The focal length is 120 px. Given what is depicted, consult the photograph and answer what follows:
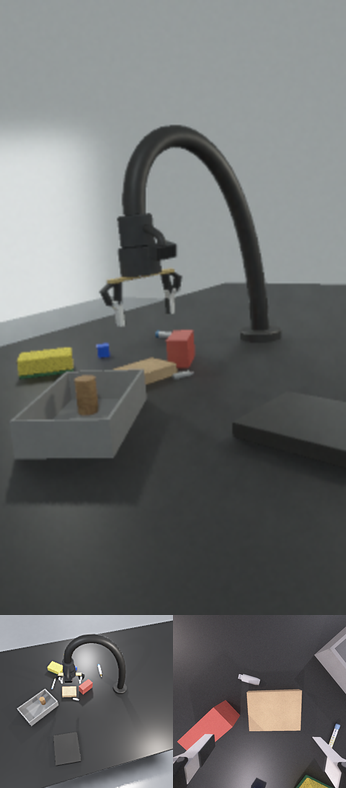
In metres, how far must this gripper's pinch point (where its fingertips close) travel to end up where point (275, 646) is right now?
0.15

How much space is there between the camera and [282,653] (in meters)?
0.20

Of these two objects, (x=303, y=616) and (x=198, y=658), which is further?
(x=198, y=658)

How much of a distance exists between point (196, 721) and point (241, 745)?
0.333 feet

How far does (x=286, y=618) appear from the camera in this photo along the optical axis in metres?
0.18

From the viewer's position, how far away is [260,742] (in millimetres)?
232

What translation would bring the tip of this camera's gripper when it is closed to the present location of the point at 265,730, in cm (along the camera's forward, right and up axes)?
(8.5, 0.8, -0.9)

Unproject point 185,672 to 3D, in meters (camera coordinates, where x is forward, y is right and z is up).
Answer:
(0.211, -0.132, 0.053)

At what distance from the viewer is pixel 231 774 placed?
25.3cm

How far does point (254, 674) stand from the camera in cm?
20.5

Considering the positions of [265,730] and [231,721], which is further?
[265,730]

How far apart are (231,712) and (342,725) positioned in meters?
0.20

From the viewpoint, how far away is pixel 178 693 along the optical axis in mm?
220

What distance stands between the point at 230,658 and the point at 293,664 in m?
0.11

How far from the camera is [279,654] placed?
19.6 cm

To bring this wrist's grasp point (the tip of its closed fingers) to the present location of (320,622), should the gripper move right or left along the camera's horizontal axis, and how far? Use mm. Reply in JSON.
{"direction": "right", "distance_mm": 92}

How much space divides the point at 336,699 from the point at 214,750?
253 millimetres

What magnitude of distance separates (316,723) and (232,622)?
0.745ft

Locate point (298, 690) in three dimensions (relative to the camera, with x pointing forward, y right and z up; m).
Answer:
(0.192, 0.064, 0.018)

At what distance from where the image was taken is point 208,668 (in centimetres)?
20.7

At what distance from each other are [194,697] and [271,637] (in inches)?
6.84

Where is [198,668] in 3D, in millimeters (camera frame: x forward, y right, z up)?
(208, -107, 58)

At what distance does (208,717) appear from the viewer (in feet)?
0.56
